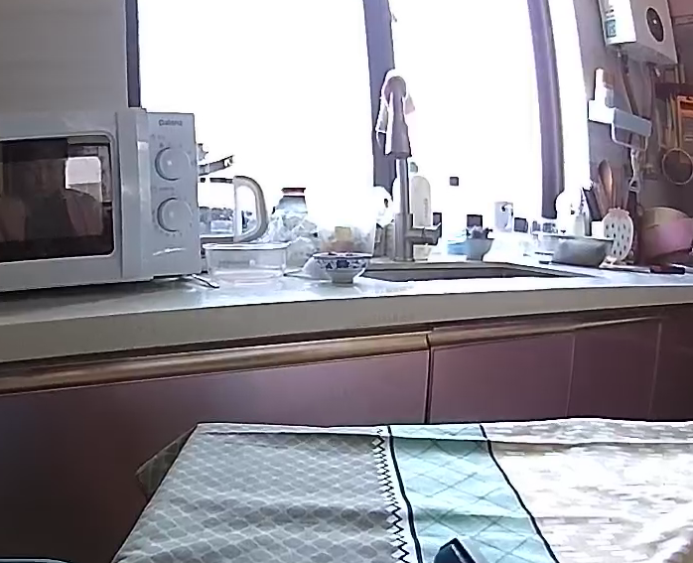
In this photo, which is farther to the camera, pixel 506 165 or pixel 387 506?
pixel 506 165

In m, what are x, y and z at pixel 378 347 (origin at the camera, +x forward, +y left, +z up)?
(0.807, -0.043, -0.085)

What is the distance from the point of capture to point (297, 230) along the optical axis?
1.339 metres

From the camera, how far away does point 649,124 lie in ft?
6.569

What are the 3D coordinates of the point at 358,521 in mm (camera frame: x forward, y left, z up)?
(361, -12, -147)

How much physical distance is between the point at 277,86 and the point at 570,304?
0.876m

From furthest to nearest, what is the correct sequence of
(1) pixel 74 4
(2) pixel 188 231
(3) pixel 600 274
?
(3) pixel 600 274 → (1) pixel 74 4 → (2) pixel 188 231

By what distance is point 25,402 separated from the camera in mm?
570

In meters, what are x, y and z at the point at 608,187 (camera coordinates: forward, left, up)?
(1.942, -0.904, 0.339)

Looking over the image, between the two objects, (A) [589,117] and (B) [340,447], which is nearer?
(B) [340,447]

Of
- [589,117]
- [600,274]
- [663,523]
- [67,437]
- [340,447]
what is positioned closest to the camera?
[663,523]

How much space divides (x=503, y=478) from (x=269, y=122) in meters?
1.198

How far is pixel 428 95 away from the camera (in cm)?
175.1

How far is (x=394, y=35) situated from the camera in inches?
65.98

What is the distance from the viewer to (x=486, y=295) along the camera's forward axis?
2.975 ft

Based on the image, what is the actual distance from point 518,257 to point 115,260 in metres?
1.161

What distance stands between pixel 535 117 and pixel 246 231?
127.2cm

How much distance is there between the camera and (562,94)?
79.31 inches

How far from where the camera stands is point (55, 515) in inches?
23.40

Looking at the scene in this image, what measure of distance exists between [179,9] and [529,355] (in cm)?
108.5

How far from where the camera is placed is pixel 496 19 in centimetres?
190.3

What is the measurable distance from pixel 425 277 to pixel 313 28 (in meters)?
0.715

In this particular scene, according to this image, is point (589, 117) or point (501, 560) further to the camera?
point (589, 117)
